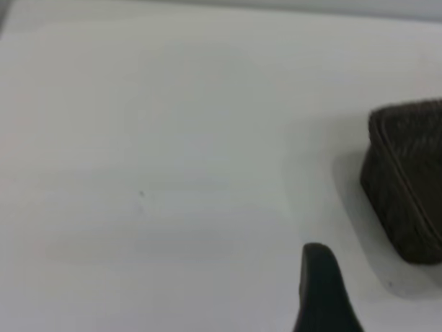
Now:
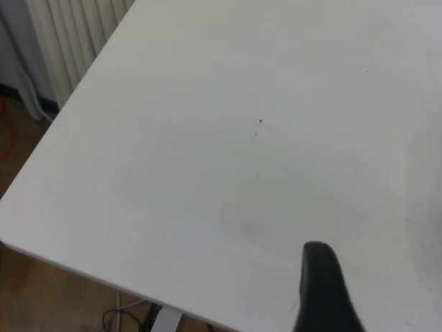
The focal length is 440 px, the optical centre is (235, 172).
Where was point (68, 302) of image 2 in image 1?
out of view
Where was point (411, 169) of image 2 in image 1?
[295, 193]
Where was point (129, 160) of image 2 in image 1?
[18, 281]
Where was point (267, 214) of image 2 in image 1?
[181, 285]
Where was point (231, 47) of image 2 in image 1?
[92, 127]
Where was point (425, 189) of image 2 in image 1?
[312, 207]
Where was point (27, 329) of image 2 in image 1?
out of view
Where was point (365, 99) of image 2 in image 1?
[235, 141]
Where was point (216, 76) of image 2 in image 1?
[86, 160]
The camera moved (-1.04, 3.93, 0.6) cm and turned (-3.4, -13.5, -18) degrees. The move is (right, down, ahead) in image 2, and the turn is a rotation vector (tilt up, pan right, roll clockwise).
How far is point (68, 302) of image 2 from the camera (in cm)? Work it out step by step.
Match in image 1: out of view, so can't triangulate
Depth ≈ 133.9 cm
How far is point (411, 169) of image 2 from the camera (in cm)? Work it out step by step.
Match in image 1: (295, 193)
Lens distortion: small
With the camera's turn undone = (295, 193) rotated by (3.4, 13.5, 18) degrees = (398, 203)
Shift in y = 203 − 169 = 34 px
Pixels from centre = 203 − 172 = 31 px
Depth = (focal length × move down − pixels from centre × move ahead) ÷ shift = (440 × 3.93 − 31 × 0.6) ÷ 34 = (1729.2 − 18.6) ÷ 34 = 1710.6 ÷ 34 = 50.3 cm
